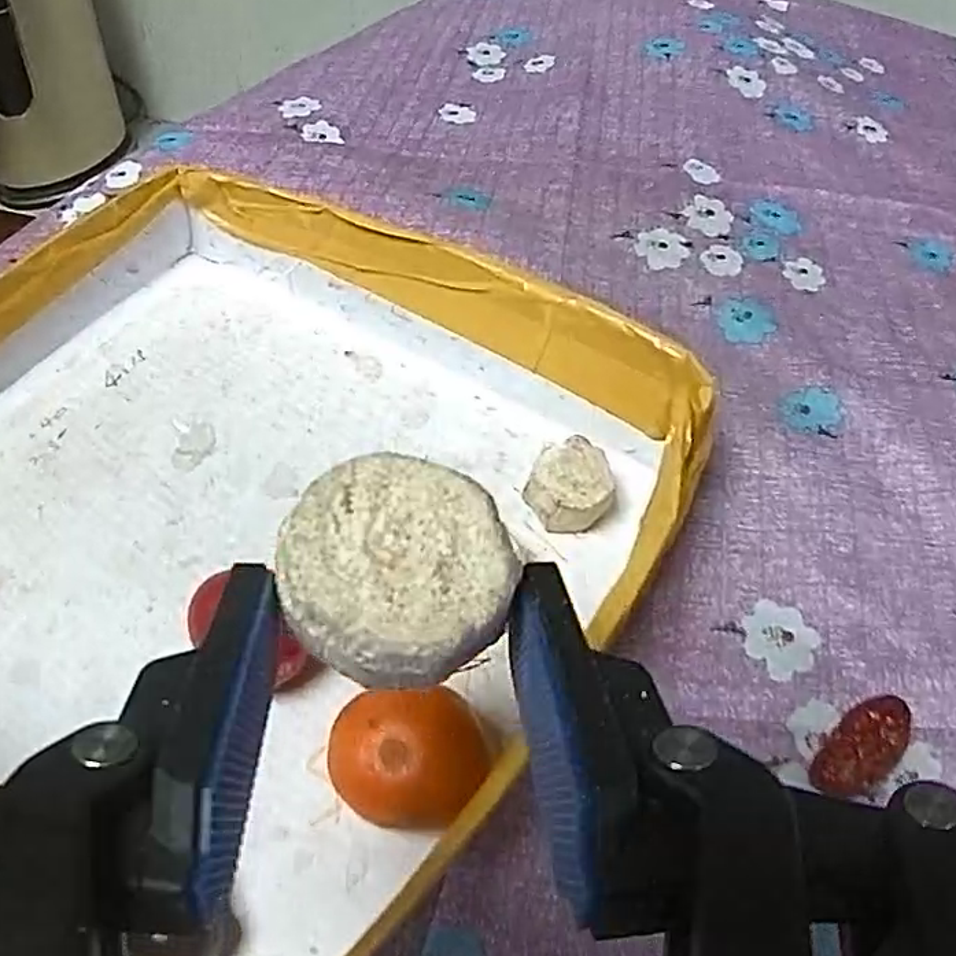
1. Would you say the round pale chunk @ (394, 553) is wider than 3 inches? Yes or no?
No
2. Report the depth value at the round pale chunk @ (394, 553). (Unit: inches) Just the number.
4.3
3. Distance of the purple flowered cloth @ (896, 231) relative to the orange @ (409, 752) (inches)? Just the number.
11.7
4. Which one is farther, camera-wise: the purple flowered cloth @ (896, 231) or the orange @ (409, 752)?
purple flowered cloth
